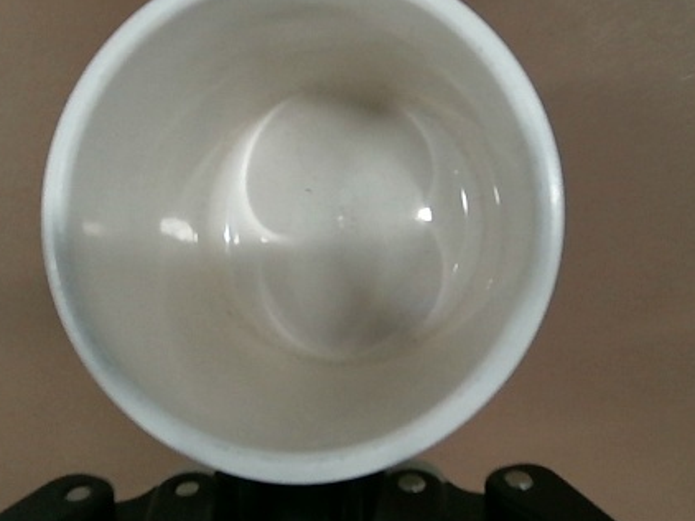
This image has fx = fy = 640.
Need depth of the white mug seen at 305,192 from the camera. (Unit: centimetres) 20.2 centimetres
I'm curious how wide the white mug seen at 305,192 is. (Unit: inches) 4.0 inches
